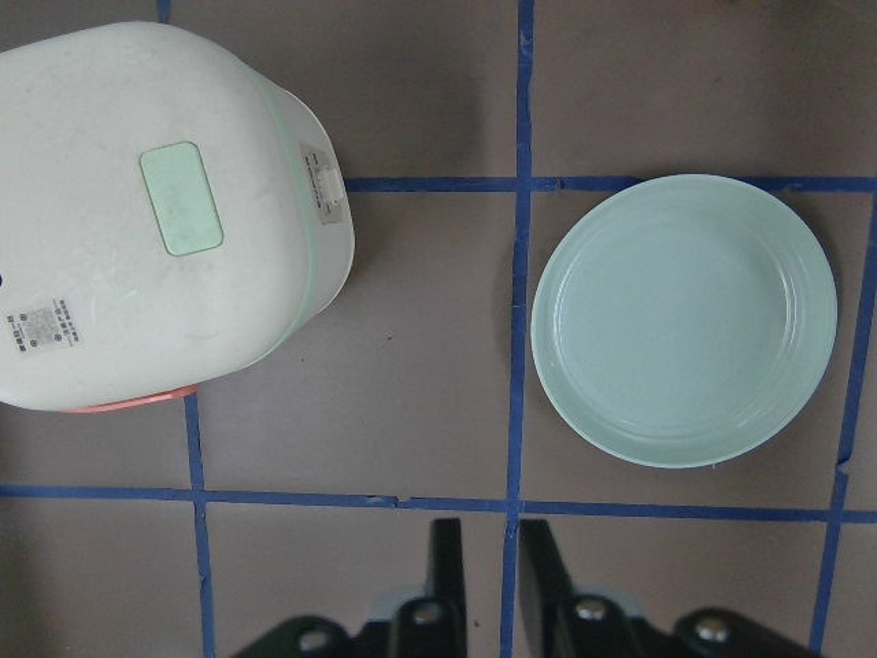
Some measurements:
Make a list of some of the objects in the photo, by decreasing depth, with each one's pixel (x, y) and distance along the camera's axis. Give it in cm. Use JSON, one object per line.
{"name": "light green plate", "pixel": [683, 321], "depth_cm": 44.1}
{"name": "white rice cooker", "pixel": [171, 213], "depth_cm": 26.8}

